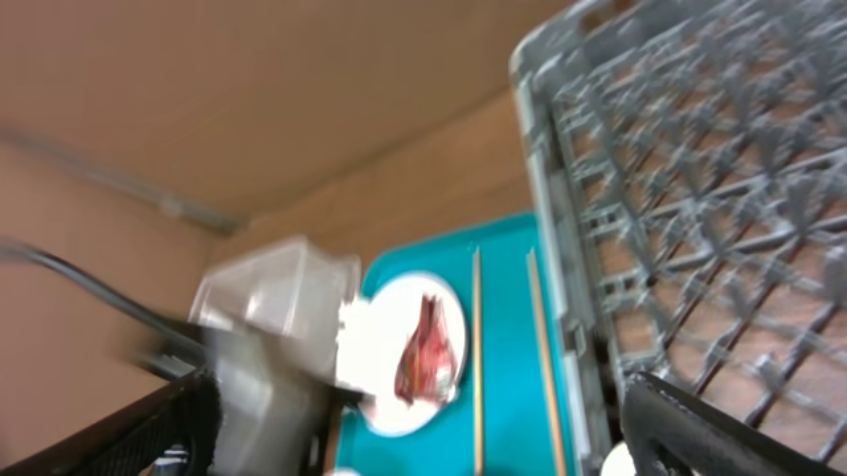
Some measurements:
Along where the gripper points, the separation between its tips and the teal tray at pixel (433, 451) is 244 millimeters.
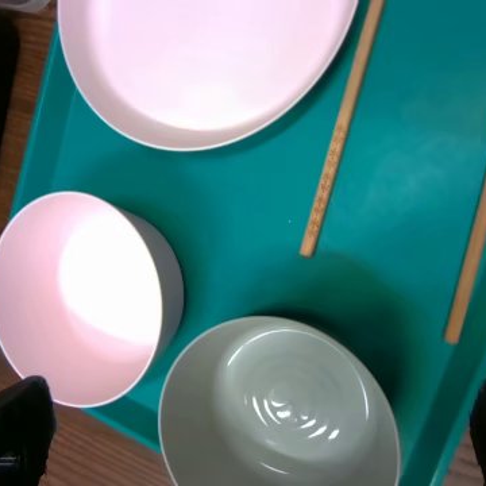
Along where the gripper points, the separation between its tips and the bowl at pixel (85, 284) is 180 millimeters.
